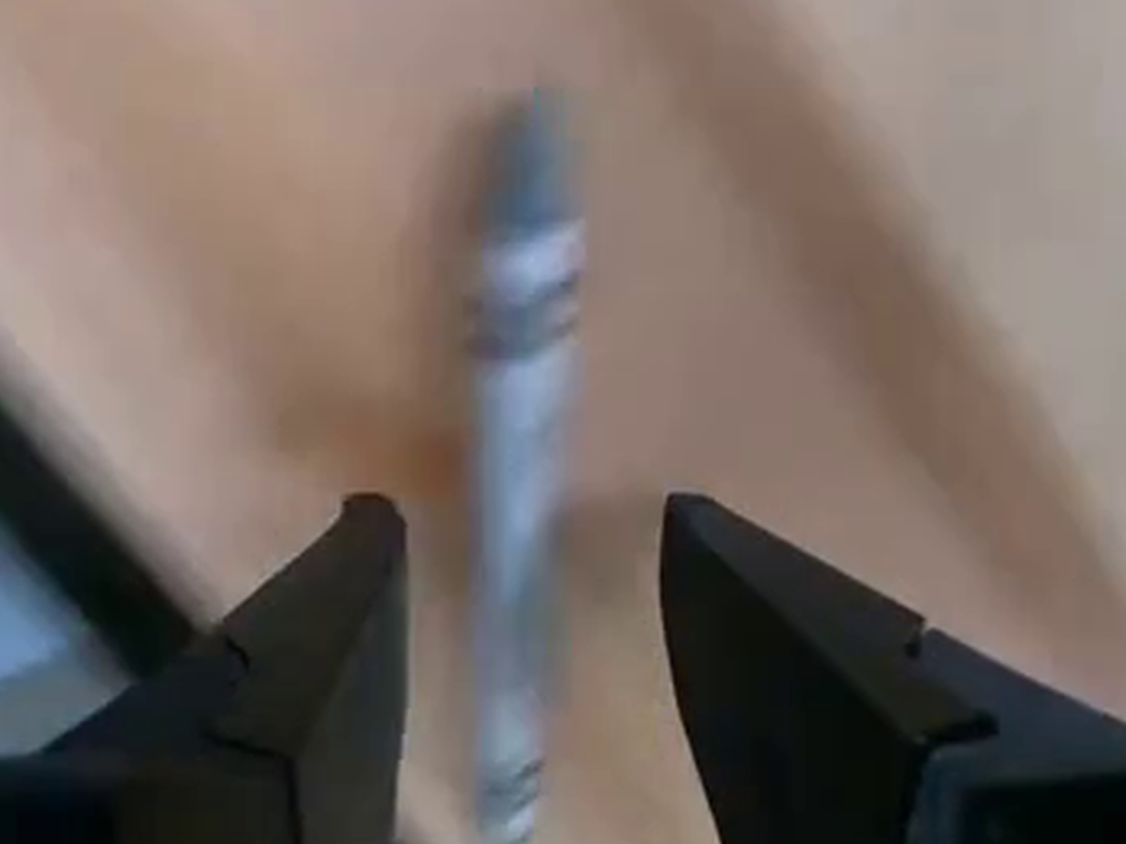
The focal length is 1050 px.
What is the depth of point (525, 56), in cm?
9.8
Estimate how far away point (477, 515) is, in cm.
11.9
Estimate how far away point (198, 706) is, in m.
0.063
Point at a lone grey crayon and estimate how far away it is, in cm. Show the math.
Pixel: (522, 392)
Endpoints: (471, 470), (565, 476)
Apparent size = sqrt((565 - 471)**2 + (476 - 470)**2) = 94 px
True size ~ 1.0 cm
Depth = focal length * true size / apparent size = 1050 * 1.0 / 94 = 11.2 cm
